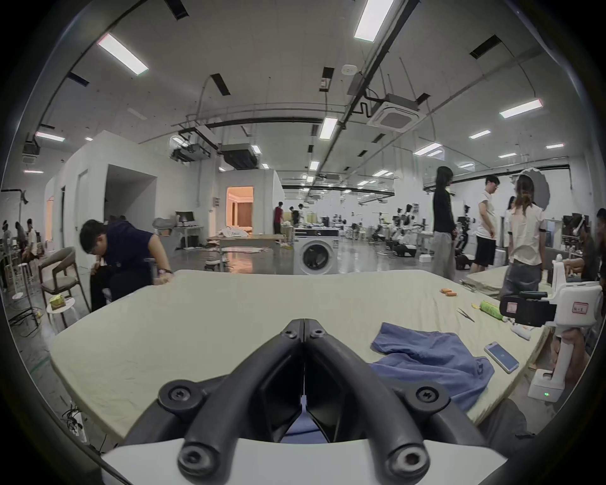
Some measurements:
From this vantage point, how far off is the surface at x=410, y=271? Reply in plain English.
Measured from the camera, the surface at x=410, y=271 is 49.6 inches away.

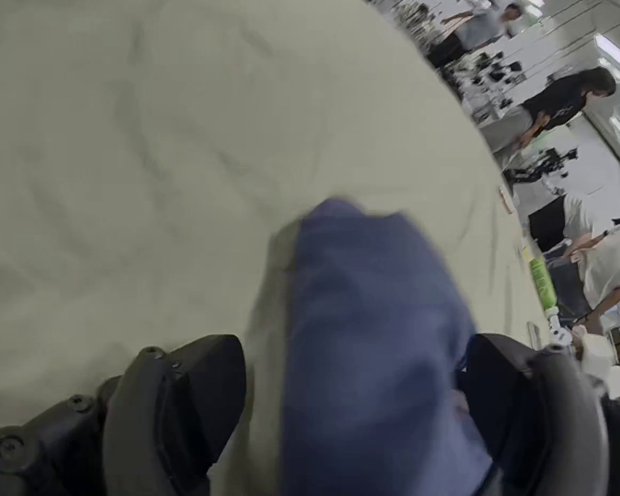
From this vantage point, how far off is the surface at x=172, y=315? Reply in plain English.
Measured from the camera, the surface at x=172, y=315 is 4.6 inches away.

